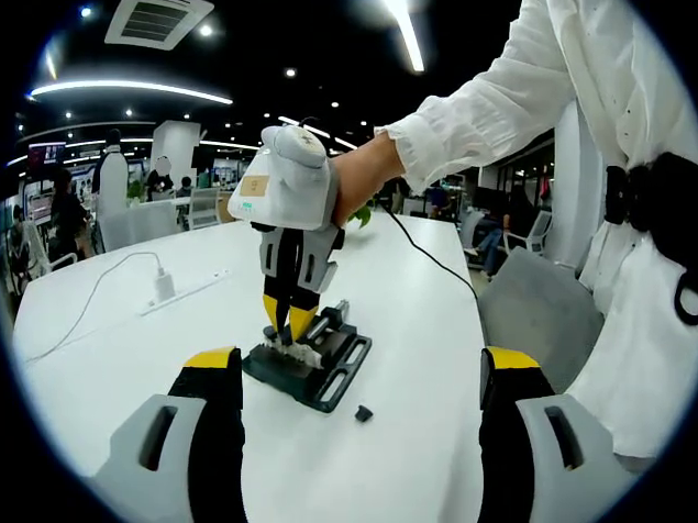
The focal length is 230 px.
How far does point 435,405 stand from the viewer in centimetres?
22.3

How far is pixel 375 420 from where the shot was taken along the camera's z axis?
0.21m

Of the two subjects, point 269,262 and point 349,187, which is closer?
point 349,187

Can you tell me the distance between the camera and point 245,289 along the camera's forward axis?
1.567 ft

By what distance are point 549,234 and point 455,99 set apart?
279.1cm

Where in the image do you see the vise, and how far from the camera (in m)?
(317,371), 0.235 m

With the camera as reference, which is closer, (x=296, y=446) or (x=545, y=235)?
(x=296, y=446)

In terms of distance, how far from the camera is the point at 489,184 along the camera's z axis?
496.2 centimetres

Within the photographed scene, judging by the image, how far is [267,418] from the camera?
0.20 metres

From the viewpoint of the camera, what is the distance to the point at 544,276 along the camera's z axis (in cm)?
30.2

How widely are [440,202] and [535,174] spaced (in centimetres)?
219.6

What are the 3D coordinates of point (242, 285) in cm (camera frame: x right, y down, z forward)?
(-24.7, 5.6, 49.7)

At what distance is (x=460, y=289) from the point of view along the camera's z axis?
1.858 feet

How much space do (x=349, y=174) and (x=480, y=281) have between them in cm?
247.1

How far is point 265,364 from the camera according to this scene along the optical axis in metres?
0.23

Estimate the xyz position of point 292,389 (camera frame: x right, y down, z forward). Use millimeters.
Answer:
(-62, 140, 221)

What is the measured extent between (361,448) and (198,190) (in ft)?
10.62

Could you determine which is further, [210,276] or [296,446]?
[210,276]
